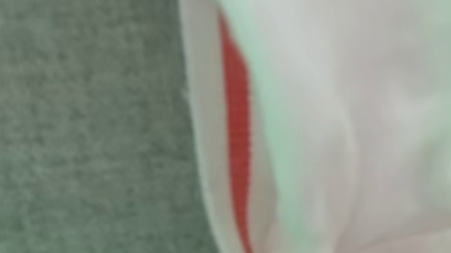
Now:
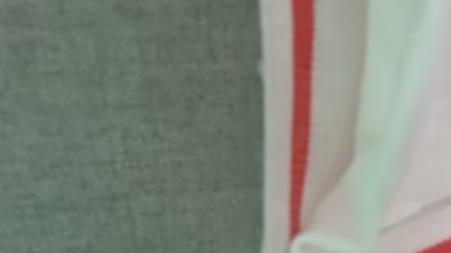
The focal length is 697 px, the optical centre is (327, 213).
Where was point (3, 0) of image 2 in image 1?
out of view
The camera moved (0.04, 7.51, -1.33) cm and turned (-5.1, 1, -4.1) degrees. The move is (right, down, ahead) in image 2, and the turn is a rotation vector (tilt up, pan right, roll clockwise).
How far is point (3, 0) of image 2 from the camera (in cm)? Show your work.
In image 1: out of view, so can't triangulate
Depth ≈ 10.1 cm
